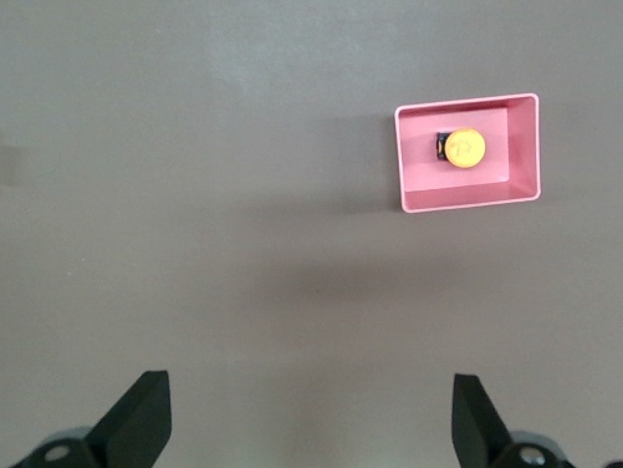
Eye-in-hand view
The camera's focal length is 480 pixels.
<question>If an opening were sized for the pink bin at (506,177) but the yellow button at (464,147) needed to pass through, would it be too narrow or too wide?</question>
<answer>Too wide.</answer>
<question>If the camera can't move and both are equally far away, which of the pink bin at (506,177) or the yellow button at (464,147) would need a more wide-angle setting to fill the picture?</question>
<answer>The pink bin.</answer>
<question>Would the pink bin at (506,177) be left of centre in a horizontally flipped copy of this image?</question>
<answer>Yes.</answer>
